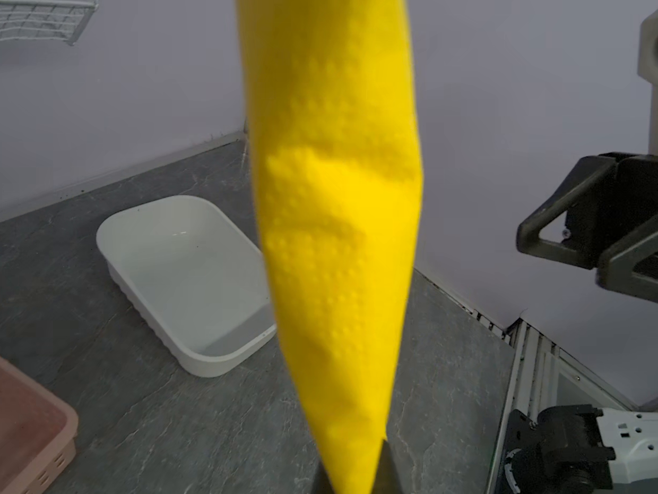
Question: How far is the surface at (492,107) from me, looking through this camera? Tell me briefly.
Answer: That's 592 mm.

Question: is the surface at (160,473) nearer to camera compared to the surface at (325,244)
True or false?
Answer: False.

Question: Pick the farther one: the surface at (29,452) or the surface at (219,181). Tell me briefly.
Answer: The surface at (219,181) is farther.

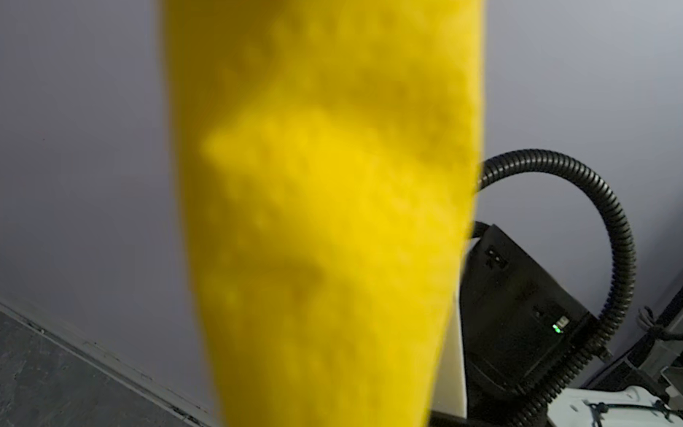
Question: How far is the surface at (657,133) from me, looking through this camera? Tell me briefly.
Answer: That's 617 mm.

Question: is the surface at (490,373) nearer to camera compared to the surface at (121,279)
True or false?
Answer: True.

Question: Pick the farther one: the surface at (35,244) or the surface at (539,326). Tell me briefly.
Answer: The surface at (35,244) is farther.

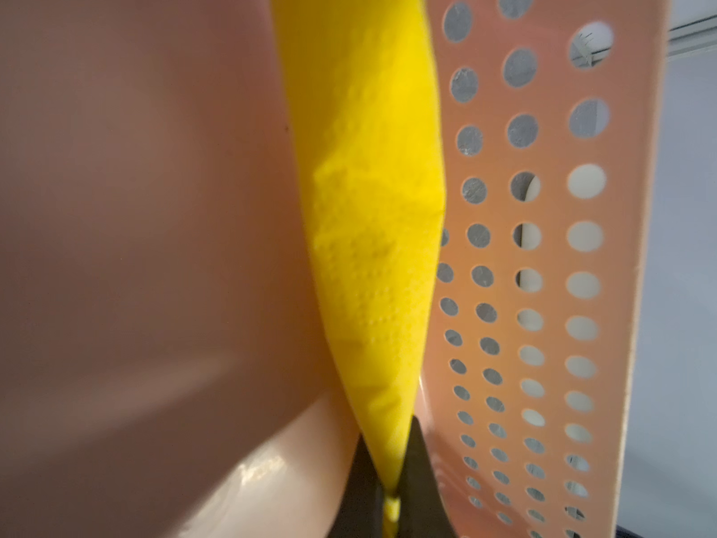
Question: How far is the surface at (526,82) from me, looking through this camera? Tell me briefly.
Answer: That's 72 mm.

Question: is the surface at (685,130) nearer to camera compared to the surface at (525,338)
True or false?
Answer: False.

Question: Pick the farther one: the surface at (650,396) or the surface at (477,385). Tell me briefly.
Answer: The surface at (650,396) is farther.

